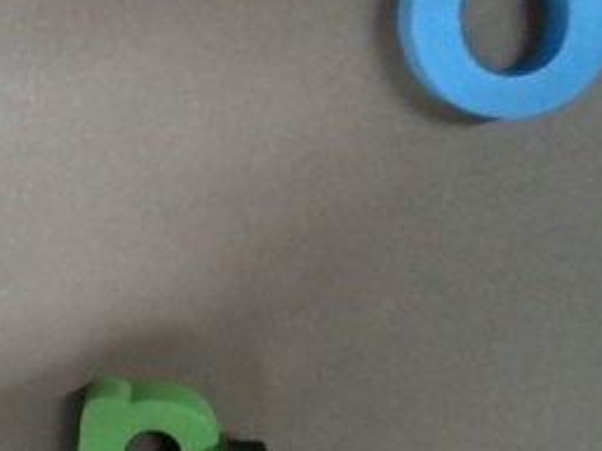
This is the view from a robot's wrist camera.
depth of point column 492, row 85	0.149 m.
depth at point column 38, row 419	0.155 m.
point column 351, row 83 depth value	0.152 m.
range point column 198, row 431 to point column 509, row 423	0.056 m.
point-to-point distance point column 351, row 83–point column 396, row 308	0.040 m.
